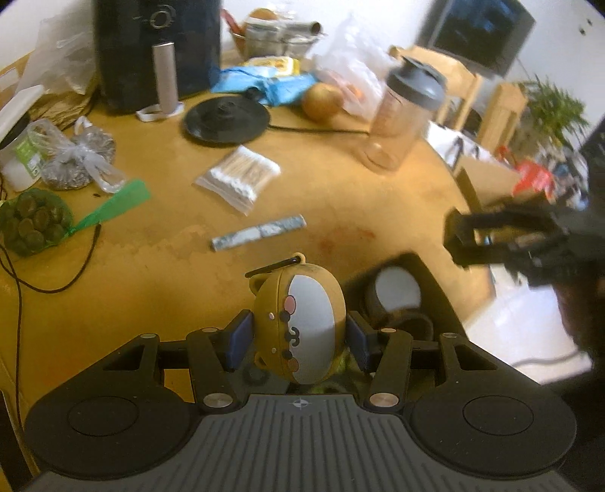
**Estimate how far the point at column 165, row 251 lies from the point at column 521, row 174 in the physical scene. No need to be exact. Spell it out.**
One thousand ten millimetres

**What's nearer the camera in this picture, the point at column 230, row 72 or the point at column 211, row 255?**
The point at column 211, row 255

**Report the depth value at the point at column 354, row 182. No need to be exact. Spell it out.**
Four hundred twenty-five millimetres

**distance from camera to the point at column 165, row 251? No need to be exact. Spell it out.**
Three hundred nine millimetres

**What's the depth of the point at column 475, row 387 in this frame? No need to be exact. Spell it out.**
Fifty-seven millimetres

